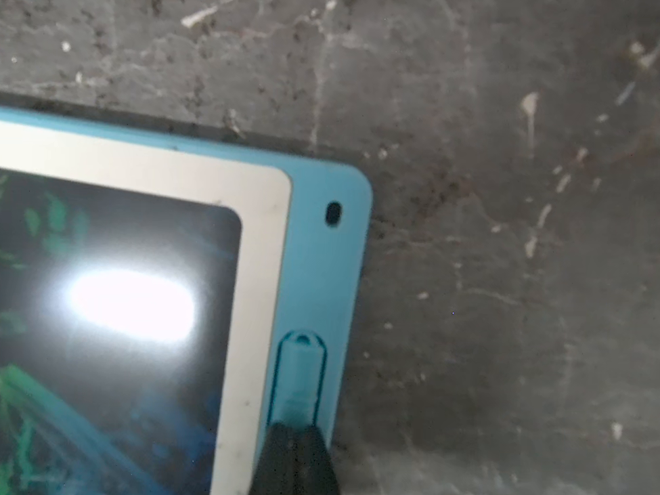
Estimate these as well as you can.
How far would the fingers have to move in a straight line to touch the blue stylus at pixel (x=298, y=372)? 15 millimeters
